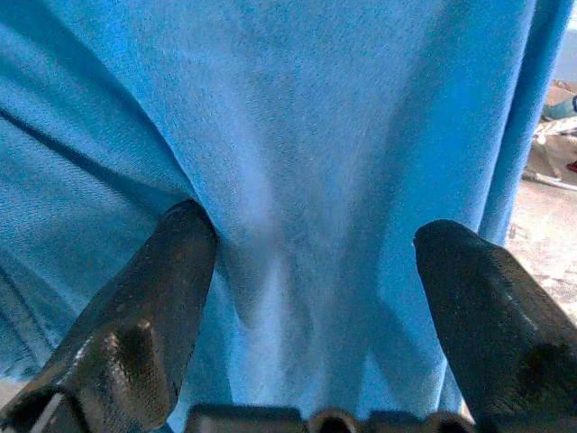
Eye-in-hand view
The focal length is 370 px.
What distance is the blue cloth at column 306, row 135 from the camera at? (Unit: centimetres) 9.6 centimeters.
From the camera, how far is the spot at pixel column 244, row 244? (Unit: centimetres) 9.8 centimeters.
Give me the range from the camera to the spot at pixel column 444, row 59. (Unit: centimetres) 9.9 centimeters.
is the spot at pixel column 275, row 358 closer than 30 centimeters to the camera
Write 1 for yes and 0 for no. 1
